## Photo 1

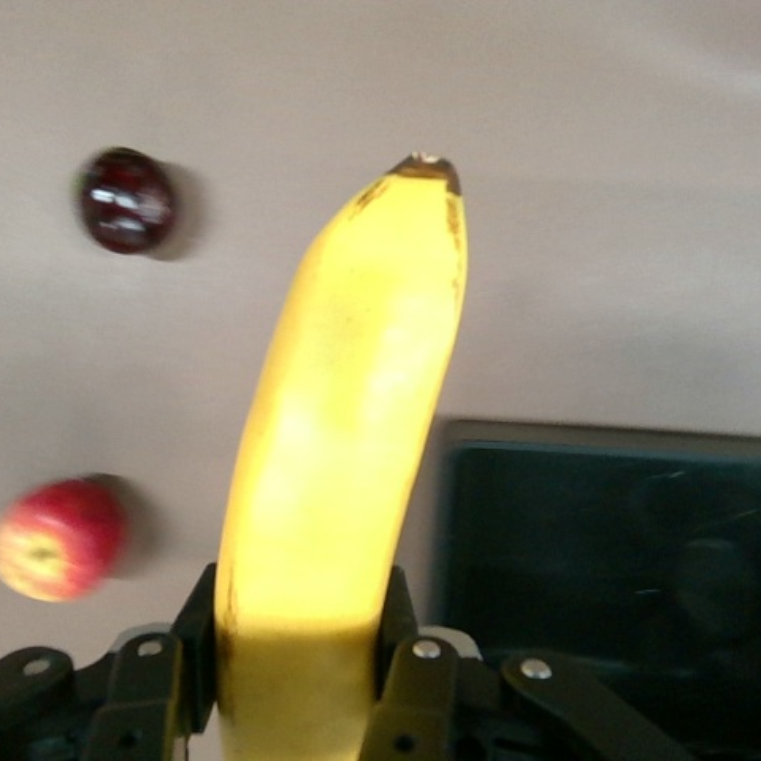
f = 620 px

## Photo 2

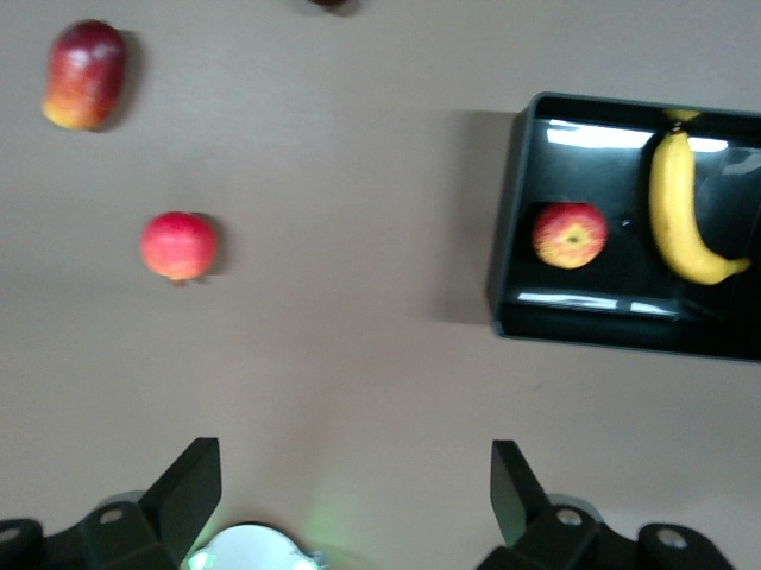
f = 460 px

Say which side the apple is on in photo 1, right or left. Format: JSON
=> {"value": "left"}
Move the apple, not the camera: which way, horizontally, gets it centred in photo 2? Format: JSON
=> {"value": "left"}
